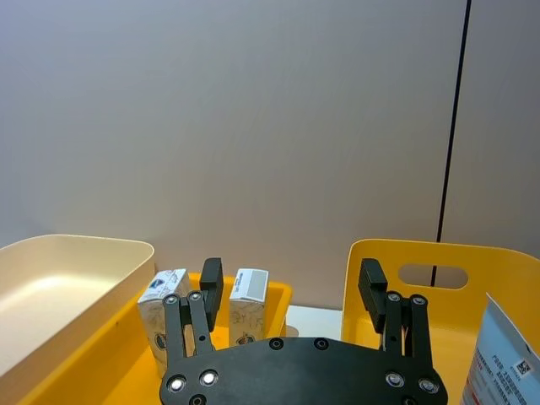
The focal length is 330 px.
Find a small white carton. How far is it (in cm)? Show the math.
Location: (248, 294)
Endpoints: (230, 306), (263, 309)
Apparent size = √((263 - 230)² + (309 - 306)²) = 33 px
Real size ≈ 3.3 cm
Distance from the camera = focal length × real size / apparent size = 330 × 3.3 / 33 = 33.0 cm
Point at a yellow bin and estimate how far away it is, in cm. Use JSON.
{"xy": [504, 273], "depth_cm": 38.2}
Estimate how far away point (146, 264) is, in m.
0.455
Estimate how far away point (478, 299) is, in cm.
39.6
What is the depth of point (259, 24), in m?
0.386
